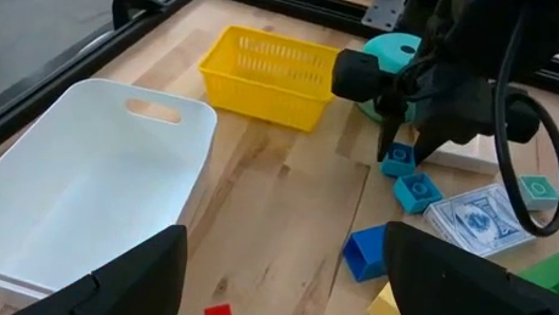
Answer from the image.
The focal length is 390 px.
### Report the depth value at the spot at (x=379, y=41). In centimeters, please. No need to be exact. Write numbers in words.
Forty-eight centimetres.

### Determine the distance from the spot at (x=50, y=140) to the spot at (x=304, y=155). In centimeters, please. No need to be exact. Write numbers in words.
Twenty-five centimetres.

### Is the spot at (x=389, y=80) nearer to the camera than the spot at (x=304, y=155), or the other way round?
The spot at (x=389, y=80).

